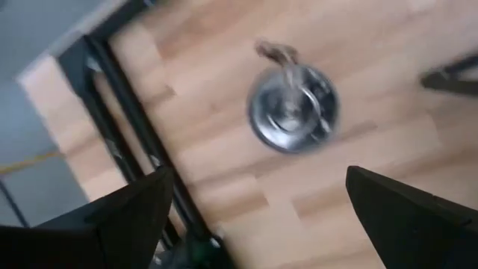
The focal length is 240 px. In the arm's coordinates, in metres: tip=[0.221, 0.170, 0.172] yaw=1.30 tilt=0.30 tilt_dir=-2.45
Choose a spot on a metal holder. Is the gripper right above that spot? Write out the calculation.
Metal holder: pixel (293, 112)
Going straight down, the gripper lands at: (282, 138)
Gap right in the picture ~ 0.007 m
Gap up in the picture ~ 0.022 m
Picture right, in the arm's axes = (cos(yaw), sin(yaw)) = (cos(1.30), sin(1.30)) = (0.267, 0.964)
Picture up, in the arm's axes = (-sin(yaw), cos(yaw)) = (-0.964, 0.267)
Move = gap right * picture right + gap up * picture up = 0.007 * (0.267, 0.964) + 0.022 * (-0.964, 0.267) = (-0.019, 0.013) m
Goal = tip + move = (0.221, 0.170) + (-0.019, 0.013) = (0.202, 0.183) m
Length of the move = sqrt((-0.019)**2 + 0.013**2) = 0.023 m
Lined up (within 0.02 m)? 0.023 >= 0.02, so no
